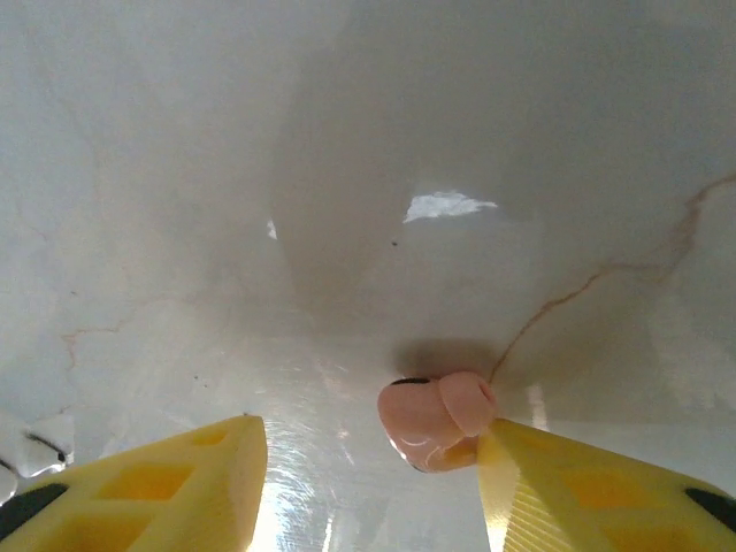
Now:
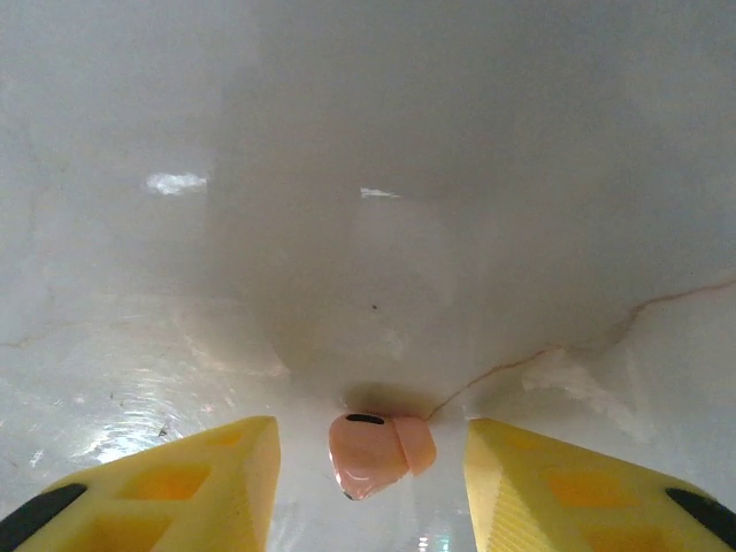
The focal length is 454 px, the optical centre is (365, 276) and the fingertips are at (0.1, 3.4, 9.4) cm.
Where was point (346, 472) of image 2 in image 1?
[400, 438]
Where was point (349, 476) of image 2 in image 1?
[403, 443]
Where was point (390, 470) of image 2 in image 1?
[443, 433]
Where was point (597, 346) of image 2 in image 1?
[661, 261]
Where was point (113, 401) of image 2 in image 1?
[196, 381]
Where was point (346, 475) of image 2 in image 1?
[401, 442]
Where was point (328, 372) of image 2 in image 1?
[371, 333]
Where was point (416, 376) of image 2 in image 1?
[462, 324]
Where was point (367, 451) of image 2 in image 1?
[417, 414]
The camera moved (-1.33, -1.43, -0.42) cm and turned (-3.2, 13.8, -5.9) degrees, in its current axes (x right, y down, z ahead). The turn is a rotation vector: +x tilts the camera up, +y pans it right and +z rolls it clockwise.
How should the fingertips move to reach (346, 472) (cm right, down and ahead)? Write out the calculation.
In image 1: (400, 438)
Lens distortion: small
With the camera's turn undone = (400, 438) rotated by (3.2, -13.8, 5.9) degrees = (275, 409)
Shift in x = 275 - 346 = -71 px
Pixels from centre = 275 - 365 = -90 px
Depth = (focal length · move right - pixels from centre · move ahead) / shift = (454 · (-1.33) - (-90) · (-0.42)) / (-71) = (-603.82 - 37.8) / (-71) = -641.62 / (-71) = 9.0 cm
Right of the camera = (x - centre x) · depth / focal length = (346 - 365) · 9.0 / 454 = -0.4 cm
Down from the camera = (y - centre y) · depth / focal length = (472 - 276) · 9.0 / 454 = 3.9 cm
Offset = (right, down, depth) - fingertips = (-0.4, 3.9, 9.0) - (0.1, 3.4, 9.4) = (-0.5, 0.5, -0.4) cm
Between the fingers? yes
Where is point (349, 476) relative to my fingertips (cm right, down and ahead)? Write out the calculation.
In image 1: (403, 443)
Lens distortion: small
With the camera's turn undone = (403, 443) rotated by (3.2, -13.8, 5.9) degrees = (277, 414)
Shift in x = 277 - 349 = -72 px
Pixels from centre = 277 - 365 = -88 px
Depth = (focal length · move right - pixels from centre · move ahead) / shift = (454 · (-1.33) - (-88) · (-0.42)) / (-72) = (-603.82 - 36.96) / (-72) = -640.78 / (-72) = 8.9 cm
Right of the camera = (x - centre x) · depth / focal length = (349 - 365) · 8.9 / 454 = -0.3 cm
Down from the camera = (y - centre y) · depth / focal length = (476 - 276) · 8.9 / 454 = 3.9 cm
Offset = (right, down, depth) - fingertips = (-0.3, 3.9, 8.9) - (0.1, 3.4, 9.4) = (-0.4, 0.5, -0.5) cm
Between the fingers? yes
